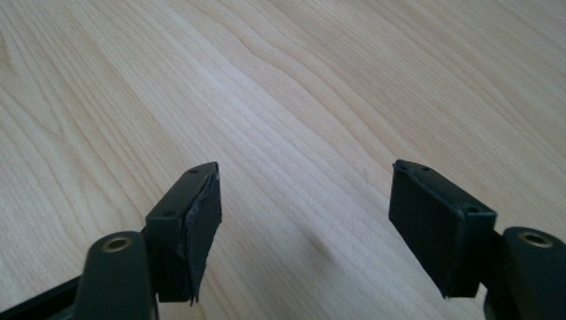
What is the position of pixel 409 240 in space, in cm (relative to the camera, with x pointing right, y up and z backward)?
(3.8, -2.4, -8.7)

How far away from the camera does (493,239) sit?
0.216 feet

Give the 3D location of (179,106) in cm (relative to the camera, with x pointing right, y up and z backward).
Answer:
(-5.3, 2.8, -14.8)

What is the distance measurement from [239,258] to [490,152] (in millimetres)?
162

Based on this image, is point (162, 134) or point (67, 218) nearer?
point (67, 218)

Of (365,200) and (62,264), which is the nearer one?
(62,264)

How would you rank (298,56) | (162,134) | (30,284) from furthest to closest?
1. (298,56)
2. (162,134)
3. (30,284)

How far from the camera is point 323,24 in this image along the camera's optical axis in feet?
0.651

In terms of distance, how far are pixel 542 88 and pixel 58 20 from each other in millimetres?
322

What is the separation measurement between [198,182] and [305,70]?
118mm

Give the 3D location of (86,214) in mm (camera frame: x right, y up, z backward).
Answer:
(-80, -22, -118)

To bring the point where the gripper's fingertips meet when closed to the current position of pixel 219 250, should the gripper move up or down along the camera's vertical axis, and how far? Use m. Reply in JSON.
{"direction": "down", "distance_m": 0.032}

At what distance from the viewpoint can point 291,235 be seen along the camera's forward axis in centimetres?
13.1

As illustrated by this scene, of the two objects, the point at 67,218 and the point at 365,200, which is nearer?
the point at 67,218

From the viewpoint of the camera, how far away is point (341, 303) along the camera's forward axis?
0.402 ft

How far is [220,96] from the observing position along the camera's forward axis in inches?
6.14

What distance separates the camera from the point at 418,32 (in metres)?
0.216

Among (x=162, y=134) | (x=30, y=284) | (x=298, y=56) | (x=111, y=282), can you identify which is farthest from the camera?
(x=298, y=56)

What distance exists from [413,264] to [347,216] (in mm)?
37

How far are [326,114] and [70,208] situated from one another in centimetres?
13.0

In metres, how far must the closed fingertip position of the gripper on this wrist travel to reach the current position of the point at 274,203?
0.030

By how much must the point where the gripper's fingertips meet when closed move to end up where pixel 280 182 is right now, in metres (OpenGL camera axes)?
(-0.010, -0.004, -0.029)

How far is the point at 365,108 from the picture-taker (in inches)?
6.77

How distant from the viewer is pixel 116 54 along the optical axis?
0.155m

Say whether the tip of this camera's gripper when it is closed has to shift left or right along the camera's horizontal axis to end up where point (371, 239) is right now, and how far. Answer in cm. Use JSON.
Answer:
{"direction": "right", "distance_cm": 3.4}

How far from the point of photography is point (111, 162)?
0.129 metres

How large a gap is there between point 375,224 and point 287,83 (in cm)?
9.2
